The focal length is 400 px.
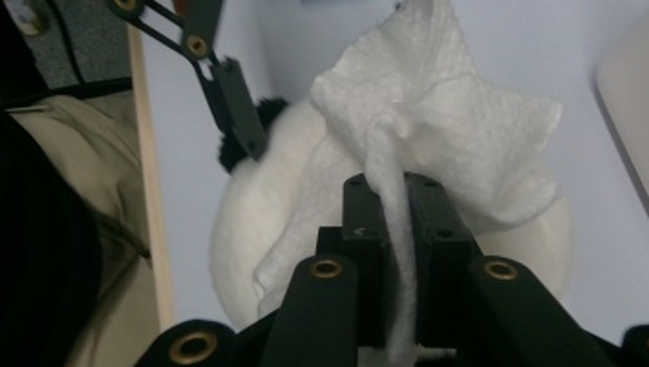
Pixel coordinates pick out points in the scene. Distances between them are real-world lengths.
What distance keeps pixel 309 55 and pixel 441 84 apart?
206 mm

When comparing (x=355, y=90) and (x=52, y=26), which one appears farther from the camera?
(x=52, y=26)

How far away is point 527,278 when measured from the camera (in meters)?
0.066

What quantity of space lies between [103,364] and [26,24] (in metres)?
1.124

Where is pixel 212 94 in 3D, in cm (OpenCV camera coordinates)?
(-3.8, -3.0, 13.6)

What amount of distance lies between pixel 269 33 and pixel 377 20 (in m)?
0.084

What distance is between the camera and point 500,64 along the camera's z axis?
0.295 meters

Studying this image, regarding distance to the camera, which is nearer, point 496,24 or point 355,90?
point 355,90

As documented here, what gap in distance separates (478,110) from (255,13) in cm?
24.7

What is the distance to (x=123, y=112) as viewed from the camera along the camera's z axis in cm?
39.4

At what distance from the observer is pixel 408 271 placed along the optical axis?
8.5cm

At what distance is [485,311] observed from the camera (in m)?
0.061

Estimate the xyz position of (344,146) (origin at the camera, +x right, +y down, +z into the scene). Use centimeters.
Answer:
(0.6, -1.1, 11.4)

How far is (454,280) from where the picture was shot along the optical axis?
0.241ft

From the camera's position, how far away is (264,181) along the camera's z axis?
0.124m

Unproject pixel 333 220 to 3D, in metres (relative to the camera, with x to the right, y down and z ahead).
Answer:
(0.003, 0.010, 0.104)

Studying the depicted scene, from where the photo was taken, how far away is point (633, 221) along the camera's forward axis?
0.833 feet

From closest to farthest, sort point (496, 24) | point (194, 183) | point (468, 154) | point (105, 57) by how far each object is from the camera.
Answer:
point (468, 154), point (194, 183), point (496, 24), point (105, 57)

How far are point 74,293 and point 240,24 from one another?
0.243m

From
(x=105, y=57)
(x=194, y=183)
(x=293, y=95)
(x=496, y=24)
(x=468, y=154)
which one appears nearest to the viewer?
(x=468, y=154)

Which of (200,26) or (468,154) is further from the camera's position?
(200,26)

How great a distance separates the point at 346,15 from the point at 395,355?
27.9 centimetres

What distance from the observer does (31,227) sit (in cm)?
30.2
